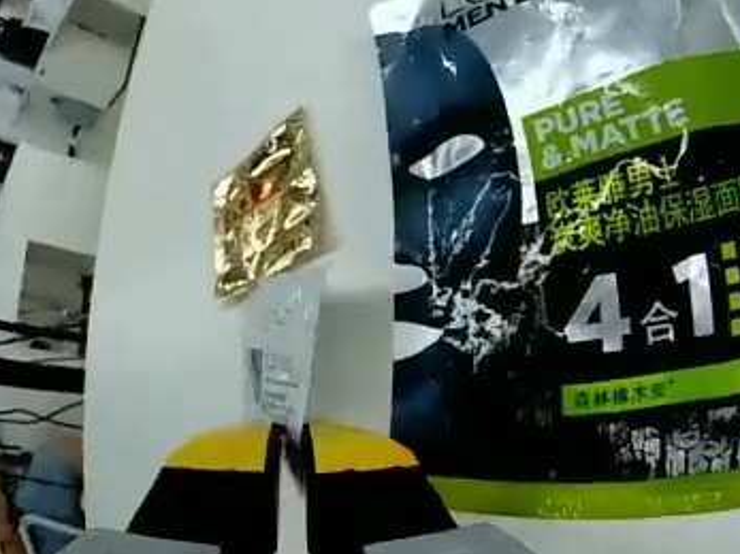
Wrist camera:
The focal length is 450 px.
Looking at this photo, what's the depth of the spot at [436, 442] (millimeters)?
around 109 mm

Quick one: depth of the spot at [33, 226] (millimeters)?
around 1357 mm

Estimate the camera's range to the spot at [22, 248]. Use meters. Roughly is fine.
around 1.33 m

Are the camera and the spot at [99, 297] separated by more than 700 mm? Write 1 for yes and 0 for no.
0

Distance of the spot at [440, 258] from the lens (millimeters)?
around 117 mm

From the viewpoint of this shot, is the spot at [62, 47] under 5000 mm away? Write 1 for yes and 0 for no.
1

